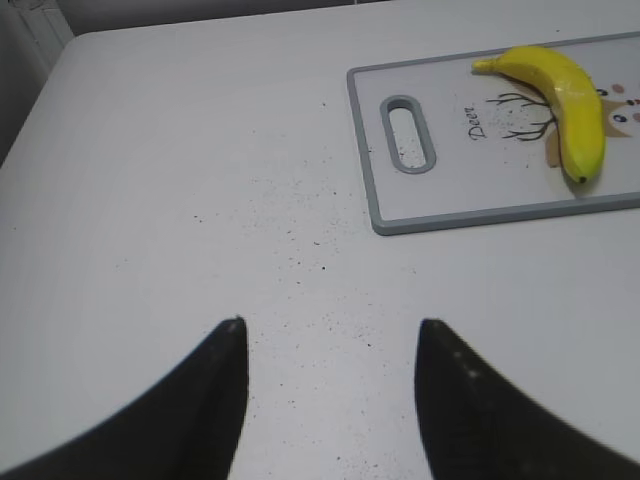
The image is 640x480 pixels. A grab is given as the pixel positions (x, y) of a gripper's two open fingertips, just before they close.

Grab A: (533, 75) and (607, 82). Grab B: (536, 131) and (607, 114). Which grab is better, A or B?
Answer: B

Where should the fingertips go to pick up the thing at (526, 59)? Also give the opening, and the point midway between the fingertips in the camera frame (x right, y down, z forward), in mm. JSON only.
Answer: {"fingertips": [[527, 117], [617, 119]], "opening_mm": 75, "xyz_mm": [224, -96, 445]}

